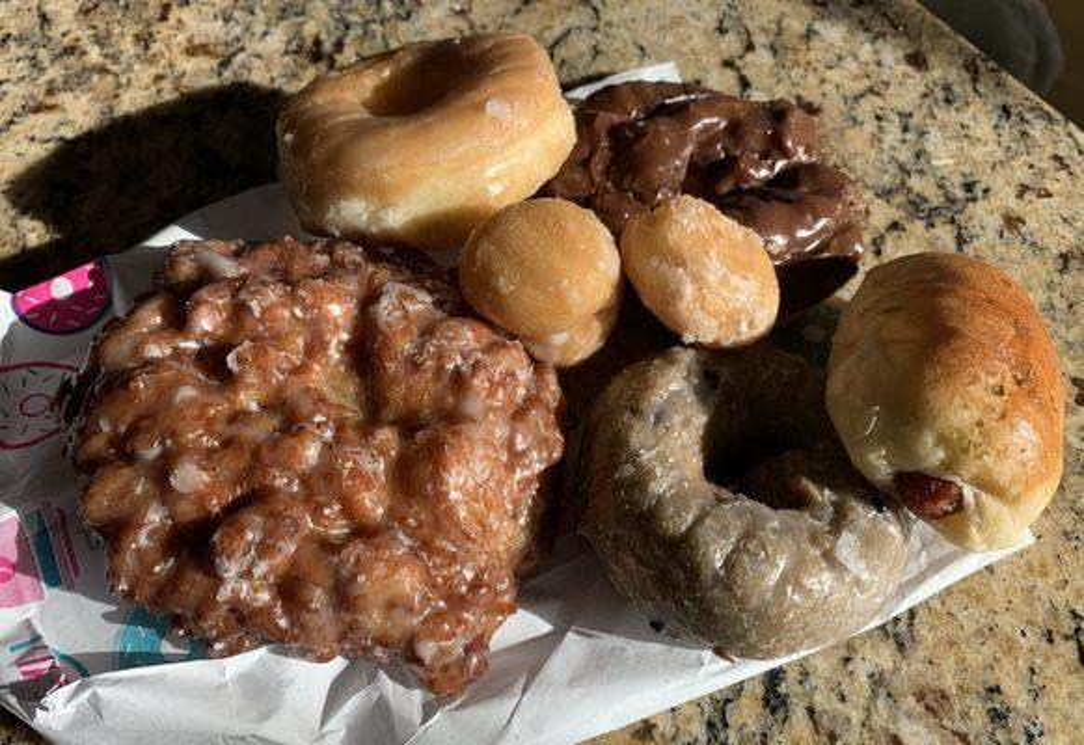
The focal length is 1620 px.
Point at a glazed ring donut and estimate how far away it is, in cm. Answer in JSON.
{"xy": [751, 524], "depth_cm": 41.3}
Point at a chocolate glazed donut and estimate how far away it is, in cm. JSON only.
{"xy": [718, 172], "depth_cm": 48.6}
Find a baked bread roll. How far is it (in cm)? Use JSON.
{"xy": [950, 395], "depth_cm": 40.7}
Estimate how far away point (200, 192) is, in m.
0.539
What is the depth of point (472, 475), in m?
0.415
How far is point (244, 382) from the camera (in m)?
0.417
